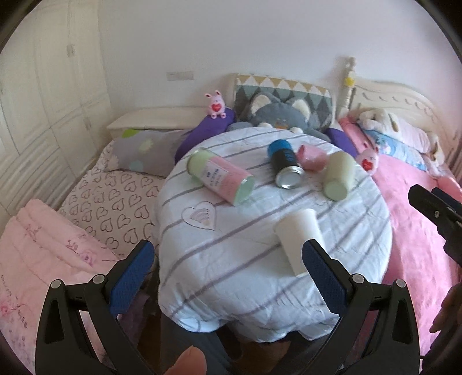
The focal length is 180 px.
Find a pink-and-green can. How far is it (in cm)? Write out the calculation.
Position in the image: (221, 176)
Opposite edges: (209, 189), (229, 161)
Apparent span = √((229 - 209)² + (189 - 161)²) = 34 px
True span ≈ 6.2 cm
Depth = focal length · true span / apparent span = 180 · 6.2 / 34 = 32.8 cm
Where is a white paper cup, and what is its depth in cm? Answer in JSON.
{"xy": [299, 239], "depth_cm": 22.4}
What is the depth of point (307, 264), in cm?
9.8
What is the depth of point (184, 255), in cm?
26.3
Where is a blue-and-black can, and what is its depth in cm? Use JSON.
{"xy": [284, 164], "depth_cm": 34.1}
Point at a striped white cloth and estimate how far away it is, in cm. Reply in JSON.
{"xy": [231, 260], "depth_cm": 25.5}
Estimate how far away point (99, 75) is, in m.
1.176
